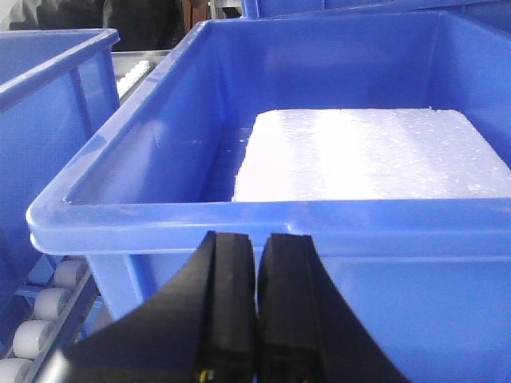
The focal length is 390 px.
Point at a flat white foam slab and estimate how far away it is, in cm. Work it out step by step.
Location: (367, 155)
Edge pixels: (245, 155), (498, 155)
Size in pixels = 498 − 245 = 253 px
True size ≈ 24.3 cm
Depth = focal length × true size ÷ size in pixels = 390 × 24.3 ÷ 253 = 37.5 cm
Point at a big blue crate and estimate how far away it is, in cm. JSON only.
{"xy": [263, 215], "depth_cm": 15.9}
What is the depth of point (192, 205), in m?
0.17
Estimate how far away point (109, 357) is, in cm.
6.0
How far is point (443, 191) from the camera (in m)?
0.33
